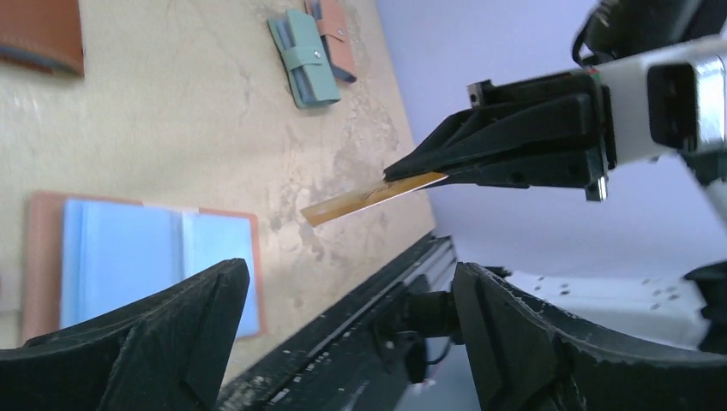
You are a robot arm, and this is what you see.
How much distance separates the camera from the point at <31, 151>? Reply in plain English. -> Relative to the camera, the point at <31, 151> sits at a depth of 20.5 cm.
Give me the depth of the point at <513, 388>. Reply in plain English. -> From the lens, the point at <513, 388> is about 9.0 cm away.
Estimate how far from the lens the point at <523, 300> is. Reply in plain English. -> The depth of the point at <523, 300> is 9.9 cm.
What's the as-the-crow-flies distance from the point at <285, 181> to the point at <27, 317>? Reply in plain English. -> In the real scene, the point at <285, 181> and the point at <27, 317> are separated by 23.2 cm, point to point.
What is the direct line distance between the point at <523, 300> and the point at <258, 45>? Reply in plain English. -> From the point at <523, 300> to the point at <258, 45> it is 38.8 cm.
